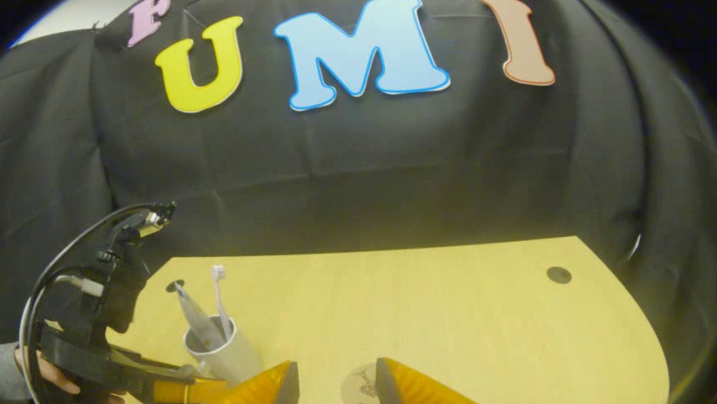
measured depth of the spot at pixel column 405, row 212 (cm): 61.6
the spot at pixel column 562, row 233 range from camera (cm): 55.0
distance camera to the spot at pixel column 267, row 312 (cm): 42.2
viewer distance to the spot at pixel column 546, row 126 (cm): 47.7
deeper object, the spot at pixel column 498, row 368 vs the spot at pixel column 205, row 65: spot at pixel column 205, row 65
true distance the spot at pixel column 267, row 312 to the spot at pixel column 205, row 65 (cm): 75.1
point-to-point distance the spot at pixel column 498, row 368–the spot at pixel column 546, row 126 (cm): 54.9
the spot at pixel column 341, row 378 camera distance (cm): 27.1
